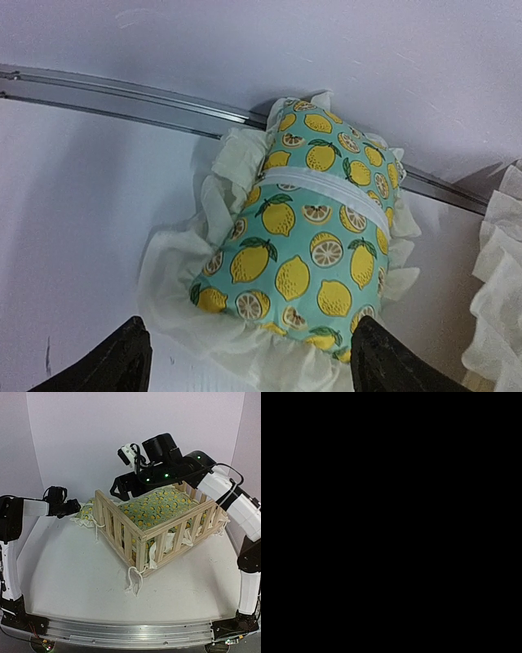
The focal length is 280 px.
Query: Which sits in front relative to the camera, the pillow seen at (314, 222) or the spot at (400, 56)?
Result: pillow seen at (314, 222)
Query: Which sits in front relative to the camera, the spot at (94, 197) or the spot at (403, 138)?
Result: spot at (94, 197)
Query: Which sits in front relative to the camera, the spot at (229, 198) or the spot at (446, 138)?
Result: spot at (229, 198)
Query: Which sits in front relative to the camera, the spot at (476, 216) or the spot at (174, 296)?
Result: spot at (174, 296)
Query: Can you measure the spot at (94, 197) to the spot at (476, 216) (m)? Just the number.
Result: 0.52
Query: Tell me how far it is between the pillow seen at (314, 222) and the spot at (229, 198). Report lengths in m. Just the number.
Result: 0.06
